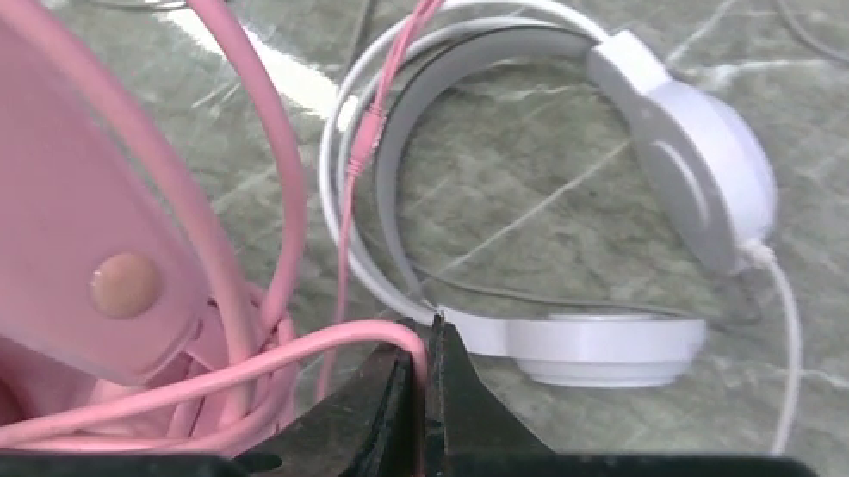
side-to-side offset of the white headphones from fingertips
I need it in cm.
The left-right offset of the white headphones with respect to the end effector is 11.7 cm right.
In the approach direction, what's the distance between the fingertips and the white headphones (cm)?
Along the tool axis, the white headphones sits beyond the tool tip by 13.9 cm.
